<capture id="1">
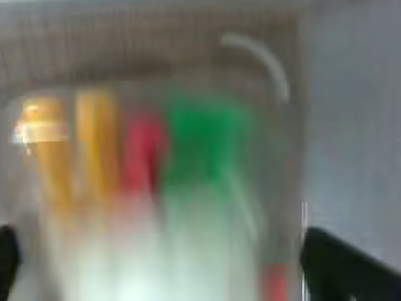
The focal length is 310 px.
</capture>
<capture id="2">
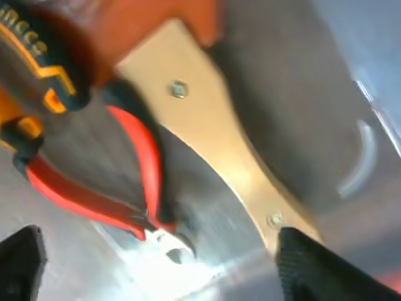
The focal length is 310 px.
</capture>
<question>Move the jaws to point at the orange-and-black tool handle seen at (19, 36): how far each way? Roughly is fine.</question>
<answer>Left: 6 cm / up: 5 cm</answer>
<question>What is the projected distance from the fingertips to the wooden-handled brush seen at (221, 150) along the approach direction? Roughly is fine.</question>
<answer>Roughly 5 cm</answer>
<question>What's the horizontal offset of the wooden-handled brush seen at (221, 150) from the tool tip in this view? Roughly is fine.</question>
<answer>Right: 3 cm</answer>
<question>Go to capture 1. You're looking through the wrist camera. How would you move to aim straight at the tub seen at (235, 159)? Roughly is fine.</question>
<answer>Right: 4 cm / up: 0 cm</answer>
